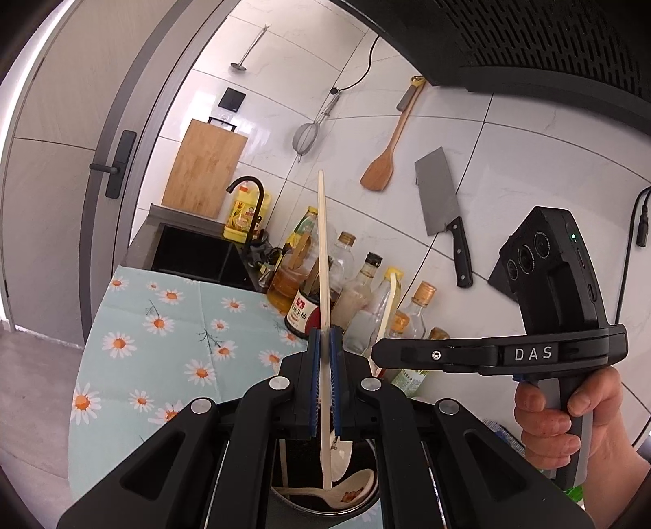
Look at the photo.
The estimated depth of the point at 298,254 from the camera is 607 mm.
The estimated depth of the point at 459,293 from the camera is 387 mm.
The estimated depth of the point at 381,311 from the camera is 446 mm.
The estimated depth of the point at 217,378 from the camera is 344 mm.
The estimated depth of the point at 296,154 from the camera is 1012 mm.
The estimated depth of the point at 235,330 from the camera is 478 mm.
